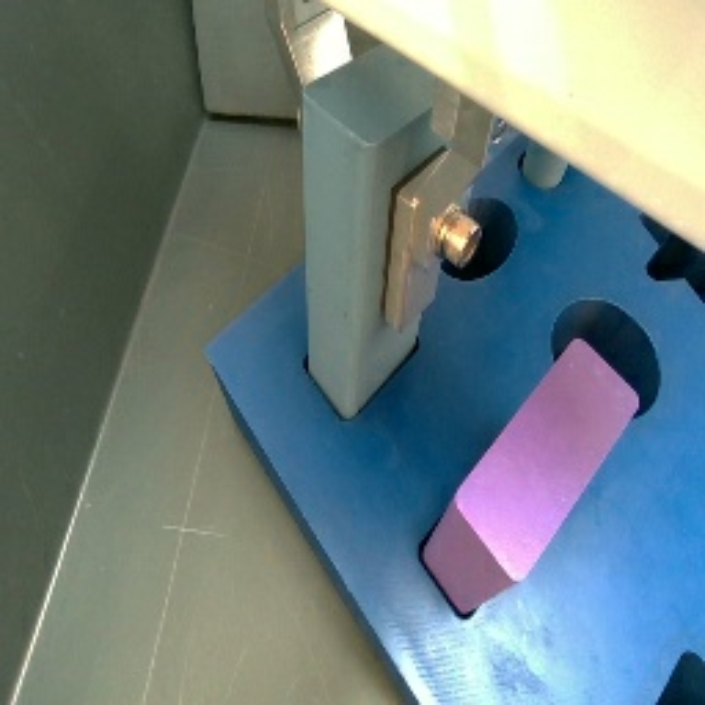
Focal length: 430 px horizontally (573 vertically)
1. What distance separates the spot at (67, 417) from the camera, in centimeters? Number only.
20
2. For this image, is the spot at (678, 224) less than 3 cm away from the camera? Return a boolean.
False
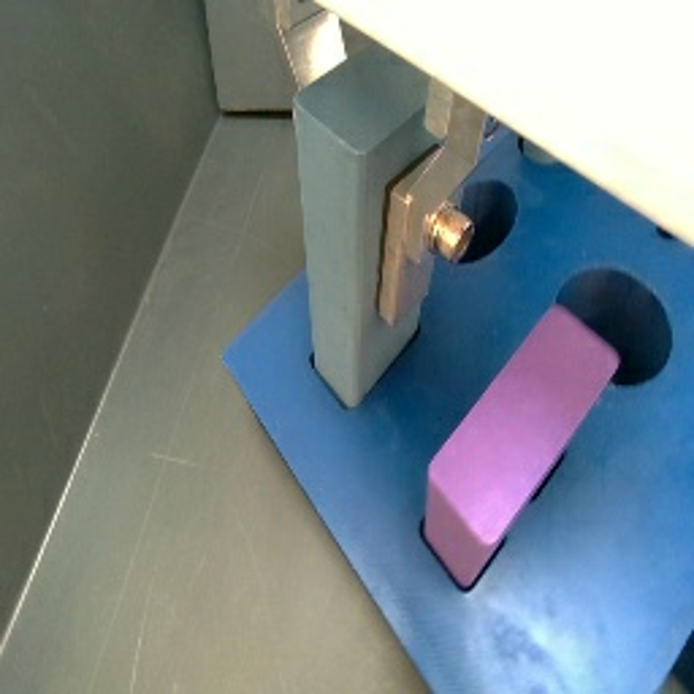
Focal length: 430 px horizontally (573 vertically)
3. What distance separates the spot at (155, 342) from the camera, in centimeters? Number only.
26
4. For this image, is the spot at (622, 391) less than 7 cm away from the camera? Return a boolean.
False
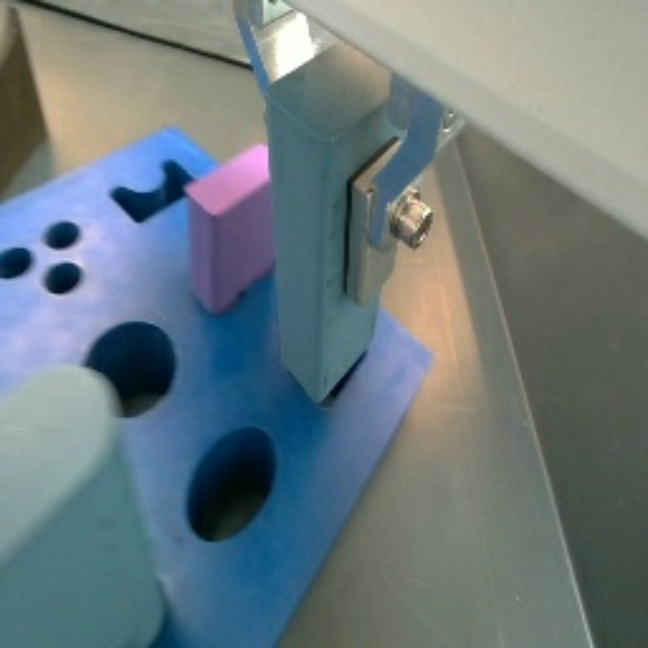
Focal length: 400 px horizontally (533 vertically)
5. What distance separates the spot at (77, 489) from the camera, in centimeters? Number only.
6
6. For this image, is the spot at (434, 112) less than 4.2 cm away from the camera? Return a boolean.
False
